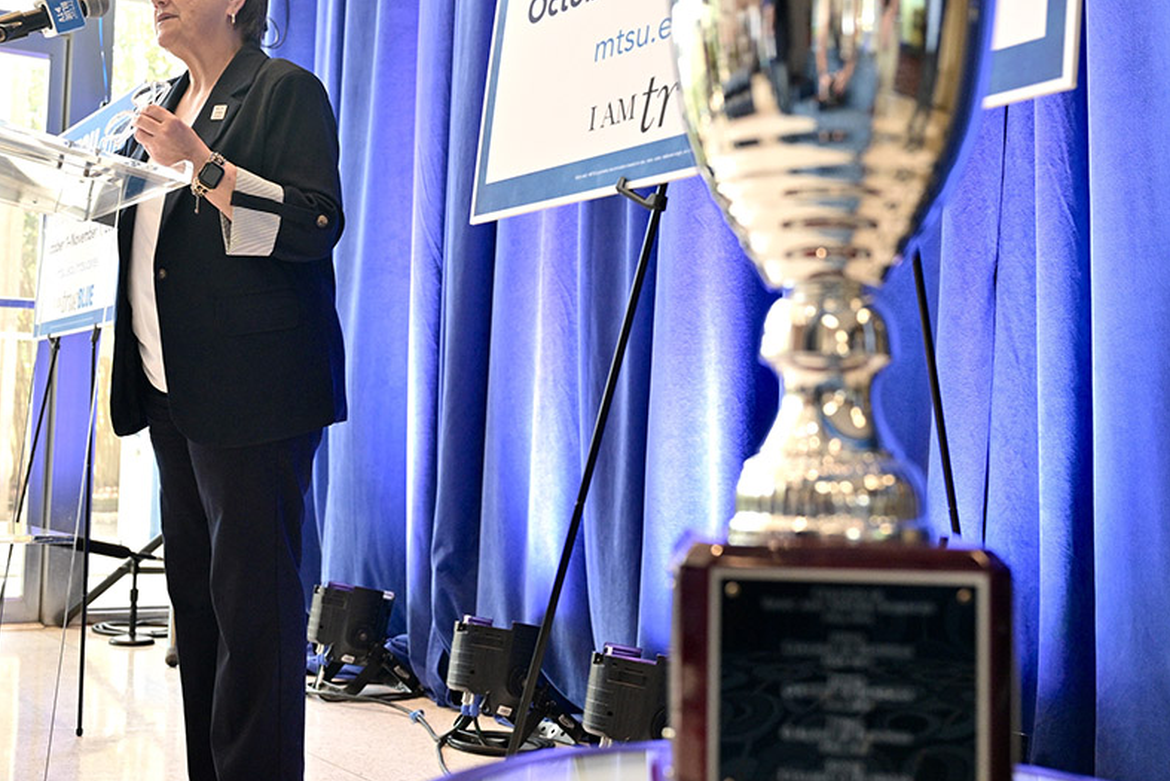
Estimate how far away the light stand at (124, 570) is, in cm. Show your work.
Edge pixels: (122, 547), (122, 646)
True size ≈ 28.3 cm
Size in the image = 646 − 547 = 99 px
Focal length ≈ 1430 px
Depth = focal length × true size ÷ size in the image = 1430 × 28.3 ÷ 99 = 408.8 cm
